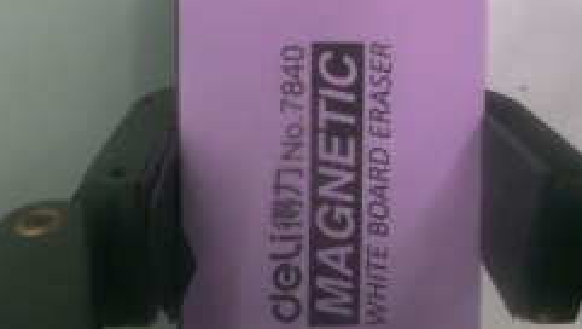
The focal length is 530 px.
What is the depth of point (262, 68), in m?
0.09
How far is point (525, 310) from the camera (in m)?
0.08
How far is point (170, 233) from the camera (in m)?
0.08
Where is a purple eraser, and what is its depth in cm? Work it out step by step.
Pixel: (332, 6)
Endpoints: (179, 112), (481, 112)
Span in pixels = 481 - 179 = 302 px
Real span: about 5.0 cm
Depth = focal length * real span / span in pixels = 530 * 5.0 / 302 = 8.8 cm
